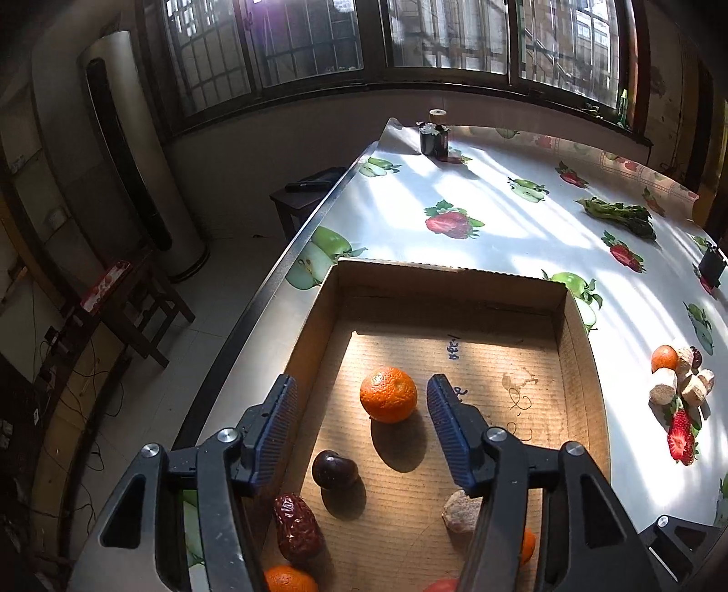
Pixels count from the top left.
The orange at 388,394 has a depth from the camera of one hundred fifty-seven millimetres.
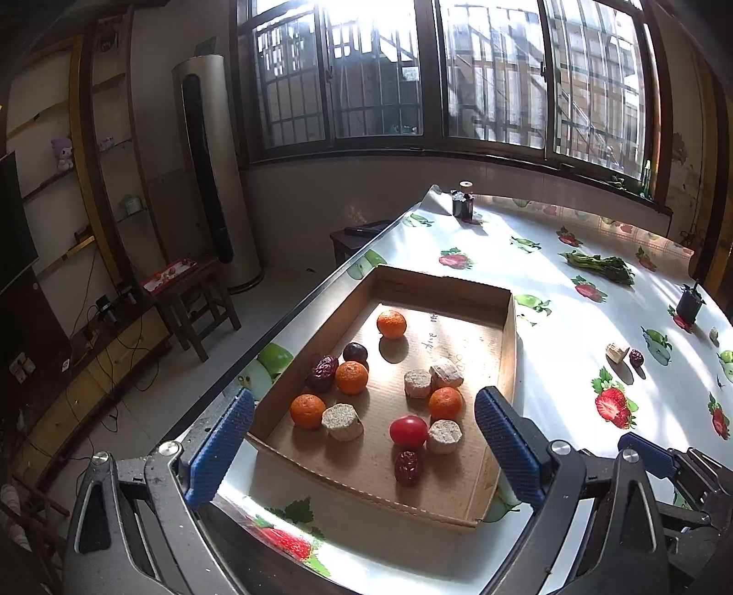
The shallow cardboard tray at 507,348 has a depth from the camera of two hundred eighty-six millimetres.
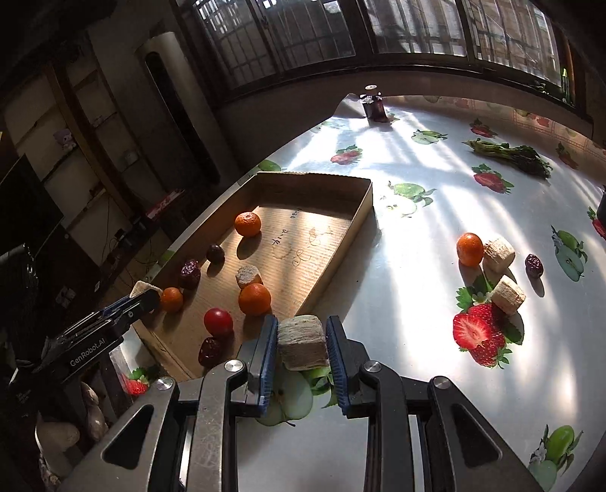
The dark jar at 374,106 has a depth from the camera of four hundred ninety-four millimetres.
